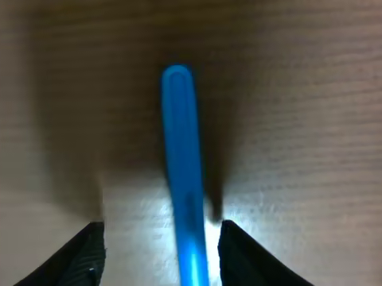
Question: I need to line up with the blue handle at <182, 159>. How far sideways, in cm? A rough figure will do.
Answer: right 1

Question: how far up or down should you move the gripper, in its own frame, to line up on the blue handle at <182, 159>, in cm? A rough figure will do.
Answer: up 3

